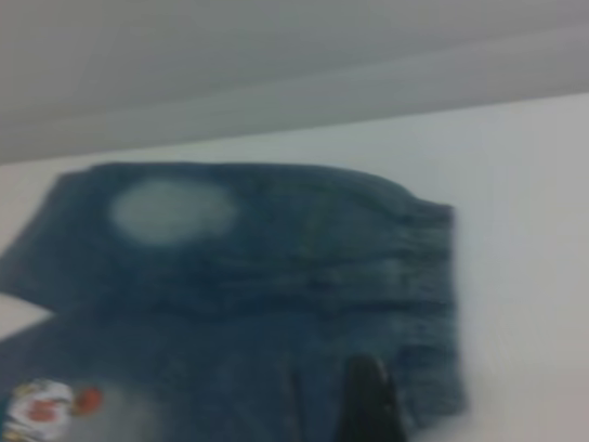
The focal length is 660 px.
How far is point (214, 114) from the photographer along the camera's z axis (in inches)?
32.93

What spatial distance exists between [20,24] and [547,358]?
0.676 m

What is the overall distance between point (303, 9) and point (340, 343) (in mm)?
370

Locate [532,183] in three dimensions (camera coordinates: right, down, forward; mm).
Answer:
(229, -36, 649)

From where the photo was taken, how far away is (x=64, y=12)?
757mm

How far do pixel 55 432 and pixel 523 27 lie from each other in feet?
1.946

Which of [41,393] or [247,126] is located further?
[247,126]

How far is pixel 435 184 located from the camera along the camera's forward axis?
68.0 cm

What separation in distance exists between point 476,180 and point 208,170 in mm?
301

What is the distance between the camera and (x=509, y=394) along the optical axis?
50.8 cm

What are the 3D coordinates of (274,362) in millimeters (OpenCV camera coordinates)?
(-17, 118, 548)

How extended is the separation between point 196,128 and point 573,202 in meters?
0.463

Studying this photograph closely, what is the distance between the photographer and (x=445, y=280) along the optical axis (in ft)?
1.850

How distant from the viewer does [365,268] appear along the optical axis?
58.7cm

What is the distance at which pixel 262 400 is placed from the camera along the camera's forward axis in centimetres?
52.7

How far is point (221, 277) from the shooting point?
0.636 meters

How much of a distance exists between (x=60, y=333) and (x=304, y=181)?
11.43 inches

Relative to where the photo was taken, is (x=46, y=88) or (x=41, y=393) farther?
(x=46, y=88)

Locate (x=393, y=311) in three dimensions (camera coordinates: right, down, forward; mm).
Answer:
(82, 75, 548)

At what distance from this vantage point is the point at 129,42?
0.777 metres

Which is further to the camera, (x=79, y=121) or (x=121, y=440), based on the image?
(x=79, y=121)
